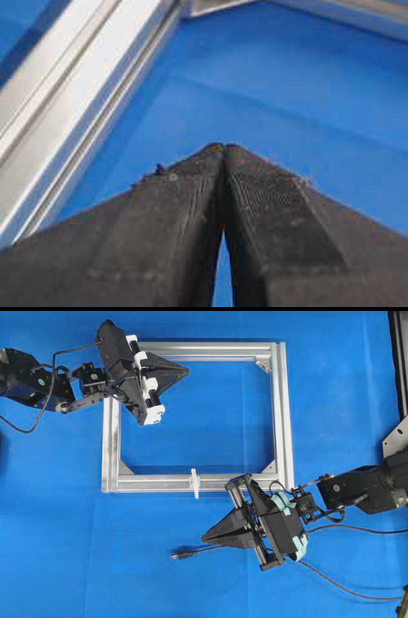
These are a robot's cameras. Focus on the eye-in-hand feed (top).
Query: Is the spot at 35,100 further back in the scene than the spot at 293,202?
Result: yes
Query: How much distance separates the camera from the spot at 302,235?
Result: ~9.3 centimetres
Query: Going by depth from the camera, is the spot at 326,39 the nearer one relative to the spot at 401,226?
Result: no
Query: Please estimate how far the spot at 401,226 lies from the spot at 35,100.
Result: ~12.6 centimetres
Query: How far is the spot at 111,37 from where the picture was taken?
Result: ~28.7 centimetres
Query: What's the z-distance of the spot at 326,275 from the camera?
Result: ~7.9 centimetres
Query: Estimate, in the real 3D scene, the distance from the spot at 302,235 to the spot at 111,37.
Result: ~20.5 centimetres
